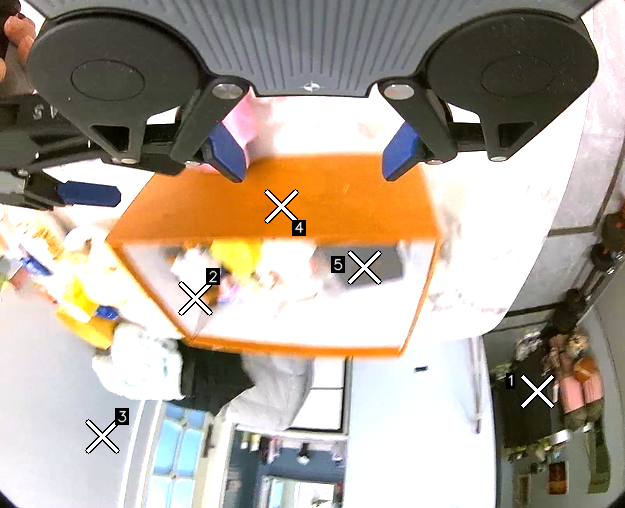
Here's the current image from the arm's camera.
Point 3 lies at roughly 67.8 cm from the camera.
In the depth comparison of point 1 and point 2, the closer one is point 2.
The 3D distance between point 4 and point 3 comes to 114.4 cm.
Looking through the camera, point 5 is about 27.7 cm away.
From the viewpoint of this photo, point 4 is 20.5 cm away.
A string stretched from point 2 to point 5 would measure 23.2 cm.
